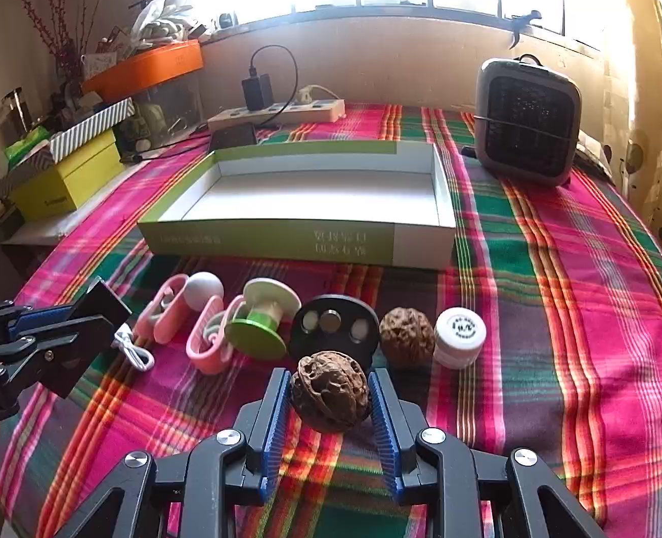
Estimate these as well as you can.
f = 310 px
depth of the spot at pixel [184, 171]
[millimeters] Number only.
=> 388
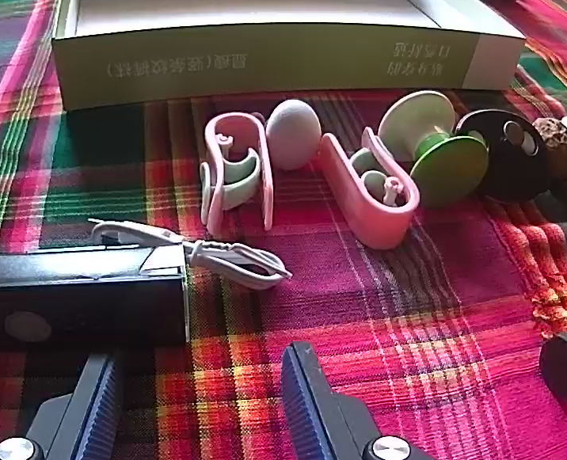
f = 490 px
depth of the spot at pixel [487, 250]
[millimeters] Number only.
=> 169
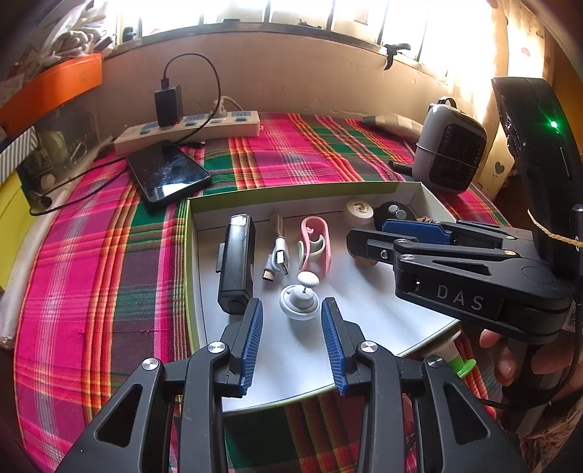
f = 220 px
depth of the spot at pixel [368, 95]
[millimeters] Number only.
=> 456
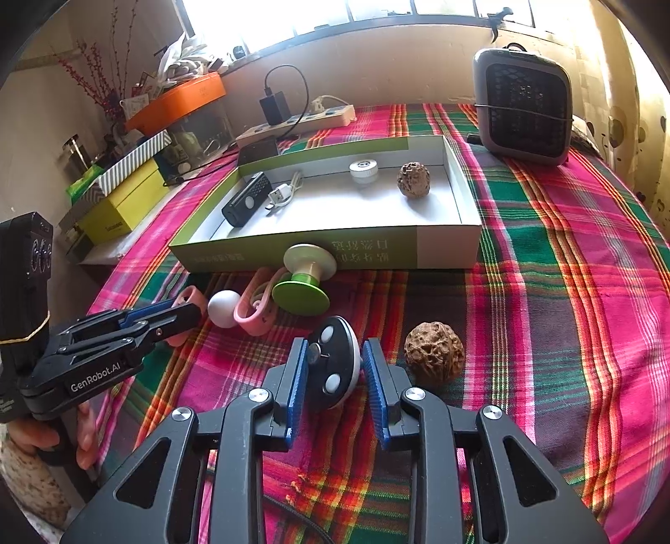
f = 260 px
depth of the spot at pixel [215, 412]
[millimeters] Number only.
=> 72
